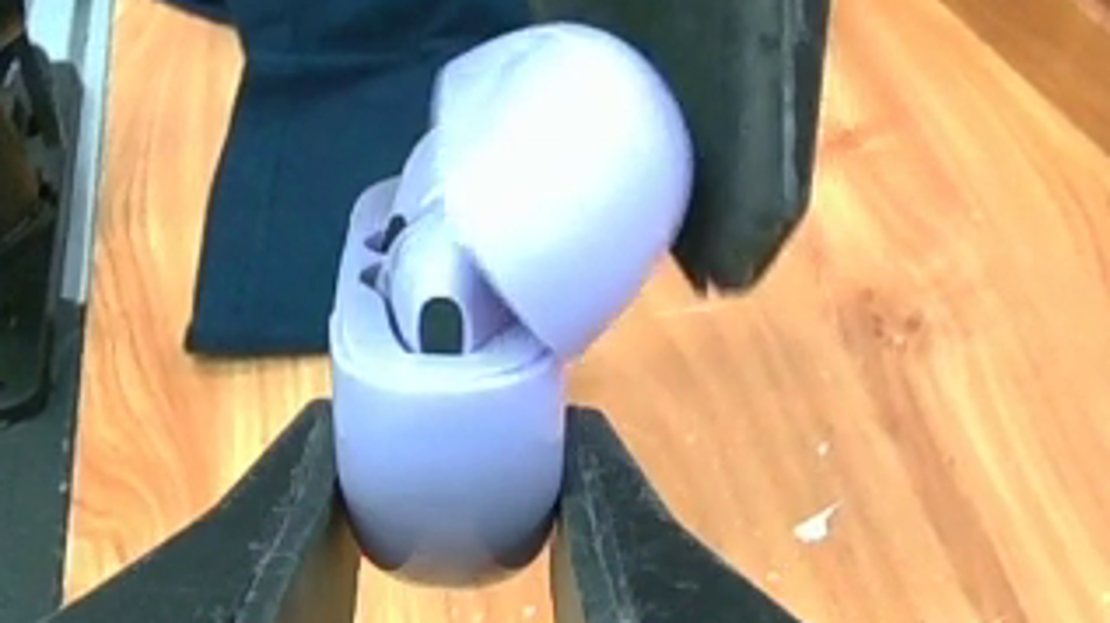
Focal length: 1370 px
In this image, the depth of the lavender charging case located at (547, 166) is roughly 10.7 cm.
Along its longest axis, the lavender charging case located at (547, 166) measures 4.9 cm.
